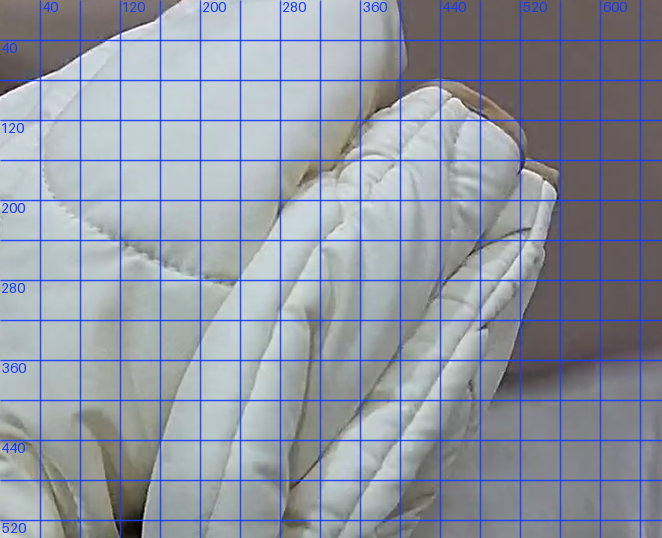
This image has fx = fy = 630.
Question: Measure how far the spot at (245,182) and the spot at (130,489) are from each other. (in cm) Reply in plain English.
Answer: distance from the spot at (245,182) to the spot at (130,489) is roughly 4.7 centimetres

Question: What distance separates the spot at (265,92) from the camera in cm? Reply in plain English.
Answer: The z-distance from the camera to the spot at (265,92) is 10.2 centimetres.

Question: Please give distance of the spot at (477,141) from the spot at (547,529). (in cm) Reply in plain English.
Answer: Between the spot at (477,141) and the spot at (547,529), the distance is 46.0 centimetres.

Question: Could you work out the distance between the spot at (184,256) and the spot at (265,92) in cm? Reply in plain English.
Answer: The straight-line distance between the spot at (184,256) and the spot at (265,92) is 3.3 centimetres.

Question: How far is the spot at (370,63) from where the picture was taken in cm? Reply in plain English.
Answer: The picture puts the spot at (370,63) at a depth of 11.0 centimetres.

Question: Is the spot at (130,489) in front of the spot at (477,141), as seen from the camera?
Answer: yes

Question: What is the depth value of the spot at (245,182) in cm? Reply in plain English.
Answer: From the viewpoint of this photo, the spot at (245,182) is 9.1 centimetres away.

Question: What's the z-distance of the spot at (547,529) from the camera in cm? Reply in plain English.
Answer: The spot at (547,529) appears at a camera distance of 47.3 centimetres.

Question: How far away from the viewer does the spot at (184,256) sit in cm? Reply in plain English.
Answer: The camera's distance to the spot at (184,256) comes out to 8.7 centimetres.

